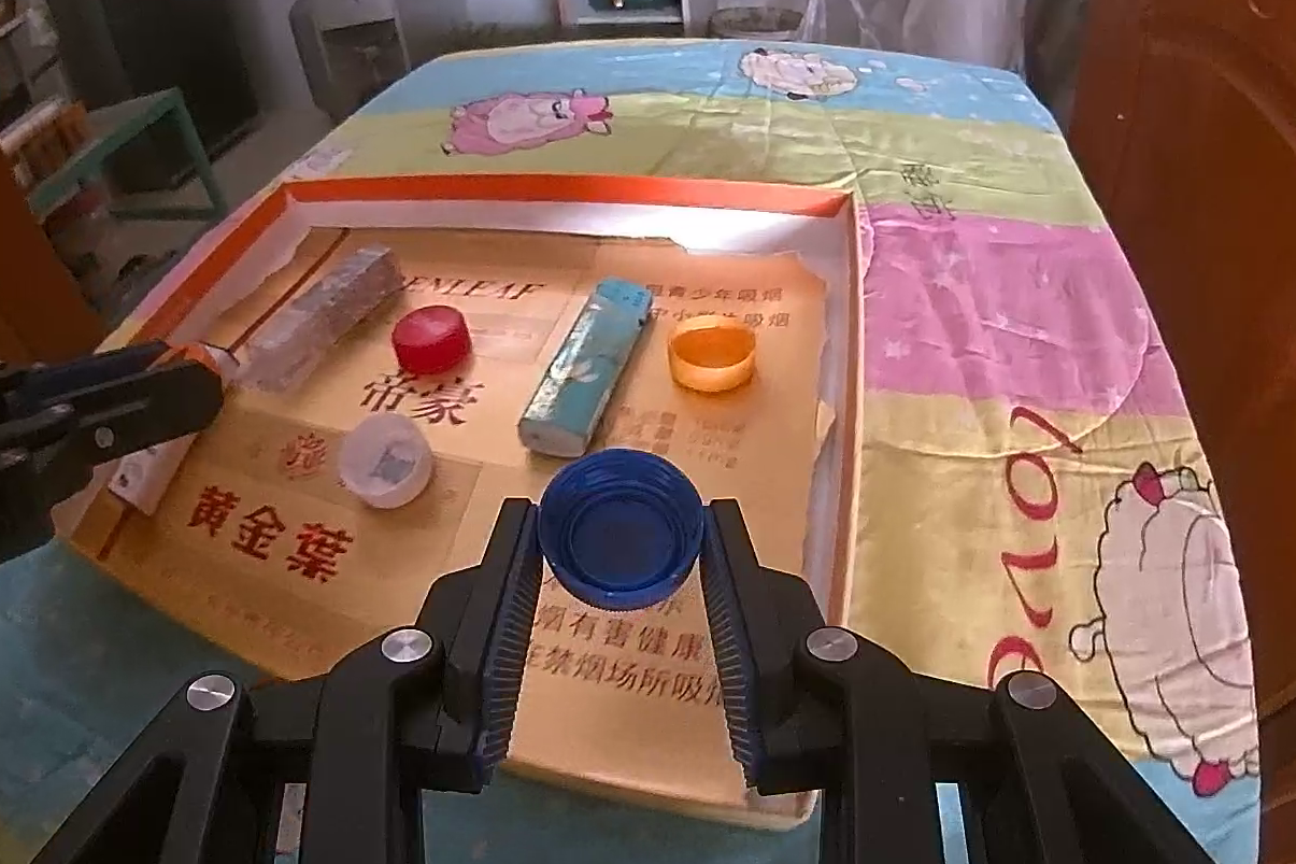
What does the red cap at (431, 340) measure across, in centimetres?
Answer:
2.9 centimeters.
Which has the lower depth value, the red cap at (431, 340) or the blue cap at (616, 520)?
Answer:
The blue cap.
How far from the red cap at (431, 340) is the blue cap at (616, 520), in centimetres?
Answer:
14.4 centimeters.
